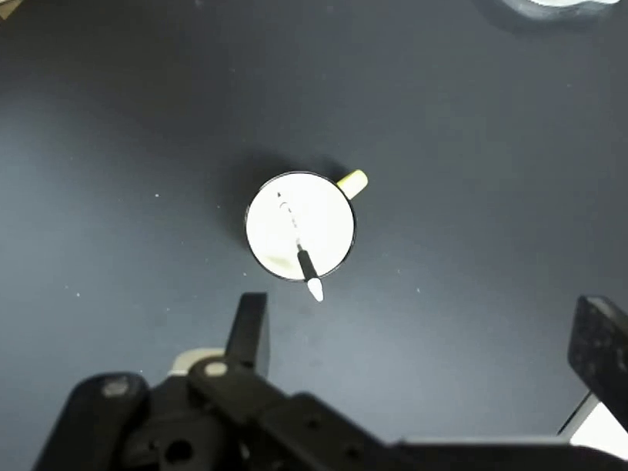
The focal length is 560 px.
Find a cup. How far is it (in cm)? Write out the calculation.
Position in the image: (299, 212)
Endpoints: (245, 227), (355, 225)
Size in the image = sqrt((355 - 245)^2 + (227 - 225)^2) = 110 px
Actual size ≈ 9.4 cm
Distance = focal length * actual size / size in the image = 560 * 9.4 / 110 = 47.9 cm
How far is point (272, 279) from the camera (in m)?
0.566
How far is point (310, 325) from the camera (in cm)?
57.1
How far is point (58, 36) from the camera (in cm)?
53.6
